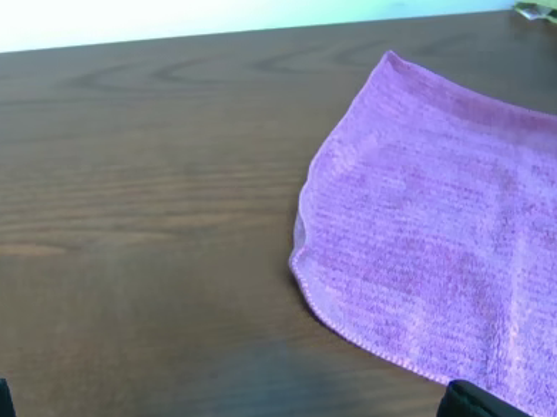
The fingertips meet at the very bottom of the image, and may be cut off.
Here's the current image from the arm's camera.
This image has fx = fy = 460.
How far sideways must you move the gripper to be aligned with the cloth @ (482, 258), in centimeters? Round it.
right: 17 centimeters
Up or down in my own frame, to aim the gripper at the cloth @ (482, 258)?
down
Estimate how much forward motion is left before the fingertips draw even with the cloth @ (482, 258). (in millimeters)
around 199 millimeters
